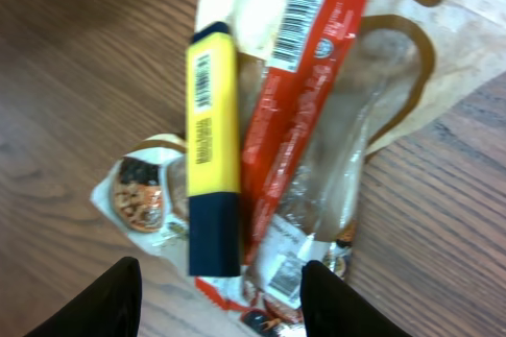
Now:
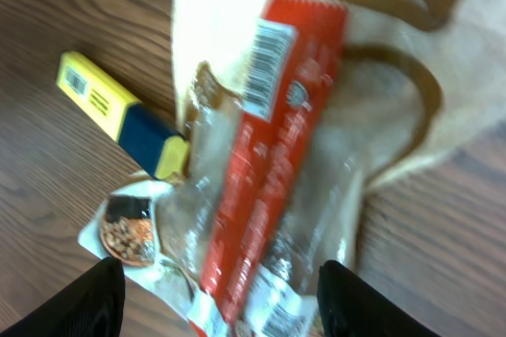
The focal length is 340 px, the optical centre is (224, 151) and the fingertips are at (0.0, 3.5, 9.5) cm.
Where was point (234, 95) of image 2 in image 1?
[257, 59]
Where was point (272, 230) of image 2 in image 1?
[293, 173]
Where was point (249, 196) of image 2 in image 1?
[275, 140]
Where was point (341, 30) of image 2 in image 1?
out of view
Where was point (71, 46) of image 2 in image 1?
[94, 6]
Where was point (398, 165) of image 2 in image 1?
[394, 129]
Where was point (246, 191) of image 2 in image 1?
[272, 136]
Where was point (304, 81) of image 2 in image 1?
[331, 39]
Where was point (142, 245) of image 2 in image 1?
[148, 212]
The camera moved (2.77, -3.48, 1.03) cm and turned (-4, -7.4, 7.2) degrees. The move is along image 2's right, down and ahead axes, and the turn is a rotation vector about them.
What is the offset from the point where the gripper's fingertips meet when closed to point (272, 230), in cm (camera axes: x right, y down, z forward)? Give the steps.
Match in image 1: (293, 173)
Lens distortion: small
Without the rotation = (293, 173) rotated by (4, 7.4, -7.2) degrees = (341, 138)
Shift in y = 138 − 230 = -92 px
Pixels from centre = 138 − 151 = -13 px
Depth = (focal length × move down − pixels from centre × move ahead) ÷ shift = (340 × (-3.48) − (-13) × 1.03) ÷ (-92) = (-1183.2 − (-13.39)) ÷ (-92) = -1169.81 ÷ (-92) = 12.7 cm
Right of the camera = (x − centre x) × depth ÷ focal length = (272 − 224) × 12.7 ÷ 340 = 1.8 cm
Down from the camera = (y − centre y) × depth ÷ focal length = (230 − 151) × 12.7 ÷ 340 = 3.0 cm
From the fingertips = (right, down, depth) − fingertips = (1.8, 3.0, 12.7) − (0.0, 3.5, 9.5) = (1.8, -0.5, 3.2) cm
Between the fingers? no
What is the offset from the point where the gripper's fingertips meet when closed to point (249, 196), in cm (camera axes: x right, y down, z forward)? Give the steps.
Match in image 1: (275, 140)
Lens distortion: small
Without the rotation = (275, 140) rotated by (4, 7.4, -7.2) degrees = (318, 106)
Shift in y = 106 − 196 = -90 px
Pixels from centre = 106 − 151 = -45 px
Depth = (focal length × move down − pixels from centre × move ahead) ÷ shift = (340 × (-3.48) − (-45) × 1.03) ÷ (-90) = (-1183.2 − (-46.35)) ÷ (-90) = -1136.85 ÷ (-90) = 12.6 cm
Right of the camera = (x − centre x) × depth ÷ focal length = (249 − 224) × 12.6 ÷ 340 = 0.9 cm
Down from the camera = (y − centre y) × depth ÷ focal length = (196 − 151) × 12.6 ÷ 340 = 1.7 cm
From the fingertips = (right, down, depth) − fingertips = (0.9, 1.7, 12.6) − (0.0, 3.5, 9.5) = (0.9, -1.8, 3.1) cm
Between the fingers? no
